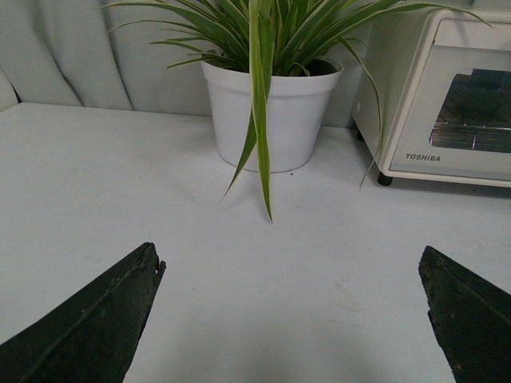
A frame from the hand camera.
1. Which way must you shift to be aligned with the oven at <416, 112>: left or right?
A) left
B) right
B) right
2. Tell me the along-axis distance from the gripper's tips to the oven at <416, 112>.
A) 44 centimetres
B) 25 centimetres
B) 25 centimetres
